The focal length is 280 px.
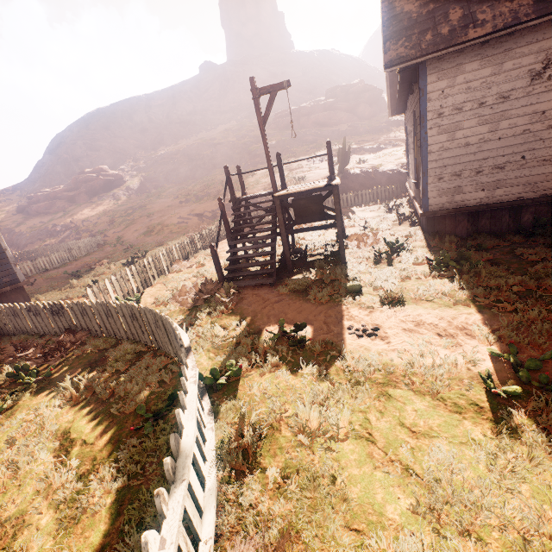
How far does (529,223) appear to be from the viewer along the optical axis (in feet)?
25.7

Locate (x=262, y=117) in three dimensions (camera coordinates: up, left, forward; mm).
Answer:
(4583, 387, 7992)

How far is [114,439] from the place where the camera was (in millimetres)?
3766

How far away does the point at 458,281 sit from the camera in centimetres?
564

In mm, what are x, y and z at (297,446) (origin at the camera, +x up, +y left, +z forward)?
(-1932, -240, 3131)

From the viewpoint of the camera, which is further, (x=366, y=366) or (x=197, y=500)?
(x=366, y=366)

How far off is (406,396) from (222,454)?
2.35 metres

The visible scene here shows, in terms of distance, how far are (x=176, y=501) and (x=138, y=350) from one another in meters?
4.74

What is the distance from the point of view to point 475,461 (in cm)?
262

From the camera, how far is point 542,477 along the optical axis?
7.89 ft

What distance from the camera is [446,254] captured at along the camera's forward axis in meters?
6.33

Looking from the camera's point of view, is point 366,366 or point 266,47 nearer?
point 366,366

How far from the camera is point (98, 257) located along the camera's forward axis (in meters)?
20.8

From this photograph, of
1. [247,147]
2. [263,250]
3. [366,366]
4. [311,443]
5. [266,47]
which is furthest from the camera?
[266,47]

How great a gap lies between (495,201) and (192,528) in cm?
979

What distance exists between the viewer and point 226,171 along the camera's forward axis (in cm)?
964

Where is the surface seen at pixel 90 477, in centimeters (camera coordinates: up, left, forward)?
(-242, 223, 331)

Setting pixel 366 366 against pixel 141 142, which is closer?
pixel 366 366

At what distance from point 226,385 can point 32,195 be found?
5542 cm

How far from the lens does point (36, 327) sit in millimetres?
8023

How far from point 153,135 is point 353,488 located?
2753 inches

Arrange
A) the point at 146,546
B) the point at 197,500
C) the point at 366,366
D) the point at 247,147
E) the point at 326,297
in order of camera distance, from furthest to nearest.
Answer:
the point at 247,147 > the point at 326,297 > the point at 366,366 > the point at 197,500 > the point at 146,546

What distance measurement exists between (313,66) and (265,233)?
220 ft
